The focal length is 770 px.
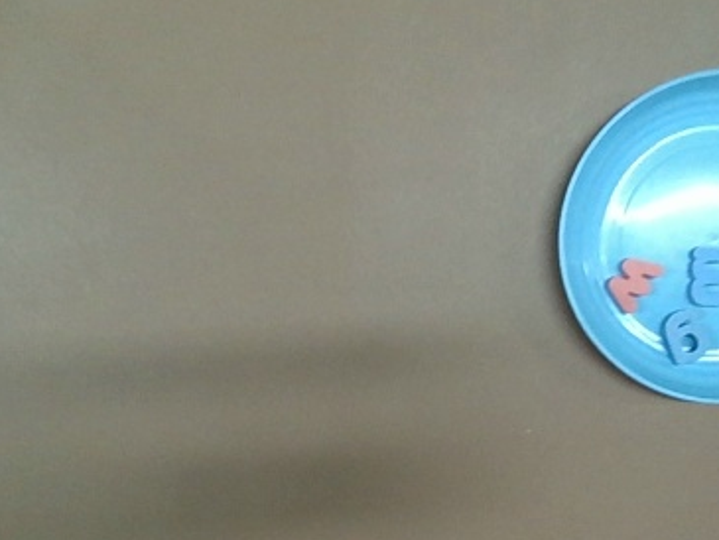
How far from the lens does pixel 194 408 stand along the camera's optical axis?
515 millimetres

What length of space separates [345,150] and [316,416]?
0.173 metres

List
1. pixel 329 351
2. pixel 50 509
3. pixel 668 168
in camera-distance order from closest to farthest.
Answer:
pixel 668 168 → pixel 329 351 → pixel 50 509

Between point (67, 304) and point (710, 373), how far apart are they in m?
0.418

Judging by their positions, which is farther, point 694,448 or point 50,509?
point 50,509

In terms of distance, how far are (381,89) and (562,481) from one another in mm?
276

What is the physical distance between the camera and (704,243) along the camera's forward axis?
0.455 meters

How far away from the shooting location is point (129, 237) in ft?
1.703

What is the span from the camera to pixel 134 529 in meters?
0.523

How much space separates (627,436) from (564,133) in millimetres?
197

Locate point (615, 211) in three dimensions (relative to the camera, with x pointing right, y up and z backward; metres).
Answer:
(0.158, 0.036, -0.462)

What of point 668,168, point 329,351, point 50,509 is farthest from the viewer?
point 50,509

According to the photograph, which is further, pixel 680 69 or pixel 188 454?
pixel 188 454

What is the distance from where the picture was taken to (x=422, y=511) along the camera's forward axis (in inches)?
19.33

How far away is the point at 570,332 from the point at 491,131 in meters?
0.136

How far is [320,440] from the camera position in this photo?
1.644 feet

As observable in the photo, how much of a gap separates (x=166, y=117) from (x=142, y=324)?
135 millimetres

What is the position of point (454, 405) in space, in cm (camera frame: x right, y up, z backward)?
(6.2, -8.8, -48.6)

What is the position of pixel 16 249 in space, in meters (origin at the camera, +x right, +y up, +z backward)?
(-0.226, 0.012, -0.532)

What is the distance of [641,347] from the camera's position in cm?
45.7

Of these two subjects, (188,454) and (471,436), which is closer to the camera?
(471,436)

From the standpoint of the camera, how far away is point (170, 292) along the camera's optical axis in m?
0.515

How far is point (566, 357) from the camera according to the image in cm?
47.4
